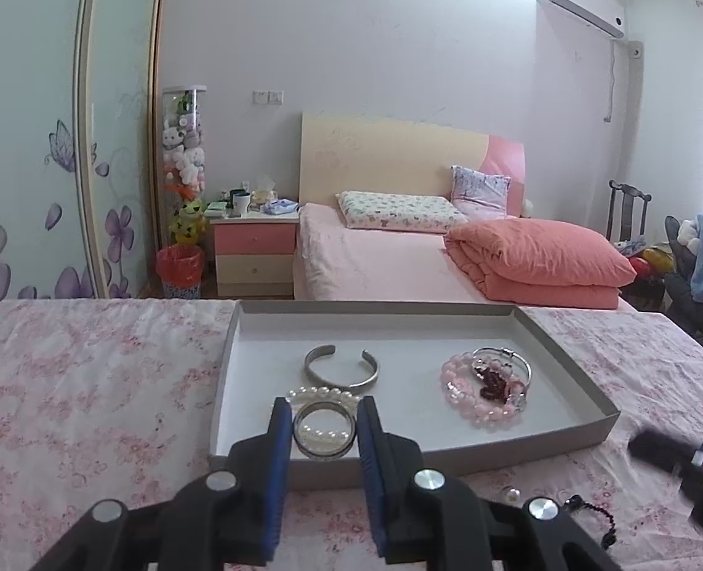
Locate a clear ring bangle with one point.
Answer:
[324,436]

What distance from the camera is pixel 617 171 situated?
8.343 feet

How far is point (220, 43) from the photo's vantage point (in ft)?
5.81

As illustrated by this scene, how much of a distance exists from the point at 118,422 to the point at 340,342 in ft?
0.73

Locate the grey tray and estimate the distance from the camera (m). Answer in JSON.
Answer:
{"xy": [542, 448], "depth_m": 0.240}

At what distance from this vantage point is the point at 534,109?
2.24 meters

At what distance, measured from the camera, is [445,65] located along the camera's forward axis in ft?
6.72

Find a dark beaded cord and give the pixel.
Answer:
(594,516)

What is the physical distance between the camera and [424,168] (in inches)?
87.40

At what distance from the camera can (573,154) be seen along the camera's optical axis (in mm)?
2426

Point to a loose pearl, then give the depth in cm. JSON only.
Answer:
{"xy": [511, 493], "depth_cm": 21.1}

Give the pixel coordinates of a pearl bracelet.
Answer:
[321,396]

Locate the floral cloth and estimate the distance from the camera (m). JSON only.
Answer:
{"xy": [37, 408], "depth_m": 0.229}

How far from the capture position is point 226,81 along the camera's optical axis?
6.172 feet

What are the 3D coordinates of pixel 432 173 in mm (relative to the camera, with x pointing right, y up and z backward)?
(503, 693, -2238)

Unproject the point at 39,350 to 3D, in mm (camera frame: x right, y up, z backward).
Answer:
(-334, -63, -300)

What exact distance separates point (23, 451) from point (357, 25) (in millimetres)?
2398

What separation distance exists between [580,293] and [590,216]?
1.90 meters

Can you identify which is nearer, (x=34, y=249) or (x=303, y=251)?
(x=34, y=249)

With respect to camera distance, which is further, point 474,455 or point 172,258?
point 172,258

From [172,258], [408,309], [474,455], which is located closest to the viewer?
[474,455]

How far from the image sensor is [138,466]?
0.21m

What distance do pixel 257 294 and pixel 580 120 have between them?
8.746ft
